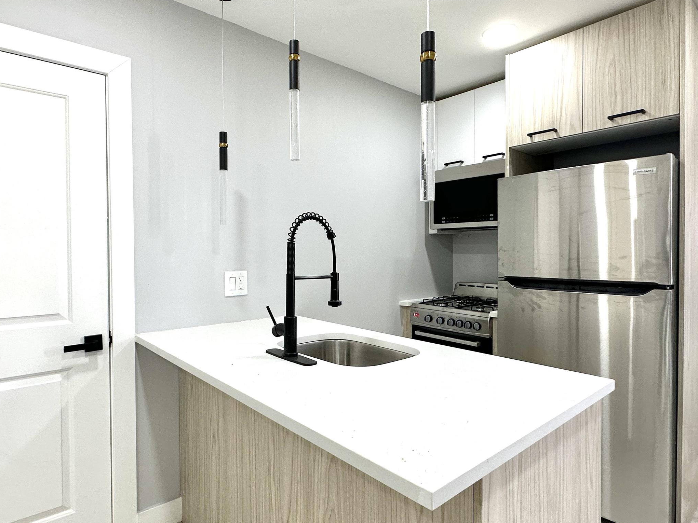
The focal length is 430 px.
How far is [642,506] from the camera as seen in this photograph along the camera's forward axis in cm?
200

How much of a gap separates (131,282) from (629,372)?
2255mm

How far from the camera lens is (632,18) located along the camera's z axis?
2.04 meters

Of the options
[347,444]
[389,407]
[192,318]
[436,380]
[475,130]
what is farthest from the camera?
[475,130]

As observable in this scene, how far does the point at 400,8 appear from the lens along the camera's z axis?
6.82 feet

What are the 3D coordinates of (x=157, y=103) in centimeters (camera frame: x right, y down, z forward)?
(-88, -72, 191)

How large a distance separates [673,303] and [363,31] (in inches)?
77.5

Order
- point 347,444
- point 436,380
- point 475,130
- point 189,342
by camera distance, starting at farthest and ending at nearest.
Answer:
1. point 475,130
2. point 189,342
3. point 436,380
4. point 347,444

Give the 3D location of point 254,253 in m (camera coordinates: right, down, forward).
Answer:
(-0.51, -0.04, 2.26)

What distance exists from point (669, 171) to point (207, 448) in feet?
7.36

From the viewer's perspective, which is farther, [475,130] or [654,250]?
[475,130]

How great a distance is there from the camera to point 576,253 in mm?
2120

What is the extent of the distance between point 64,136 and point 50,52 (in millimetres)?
315

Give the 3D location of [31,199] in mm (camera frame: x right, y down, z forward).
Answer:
(-1218, -239, 1588)

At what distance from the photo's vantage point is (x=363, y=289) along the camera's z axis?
113 inches

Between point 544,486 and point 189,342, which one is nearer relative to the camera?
point 544,486

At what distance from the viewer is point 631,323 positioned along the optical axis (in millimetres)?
1993

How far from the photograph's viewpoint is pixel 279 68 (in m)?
2.36

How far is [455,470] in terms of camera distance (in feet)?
2.43

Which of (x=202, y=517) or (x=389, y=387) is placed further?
(x=202, y=517)

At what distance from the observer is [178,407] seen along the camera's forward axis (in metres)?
2.00

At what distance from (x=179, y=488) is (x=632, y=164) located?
8.35 ft

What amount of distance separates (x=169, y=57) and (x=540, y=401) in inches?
80.1
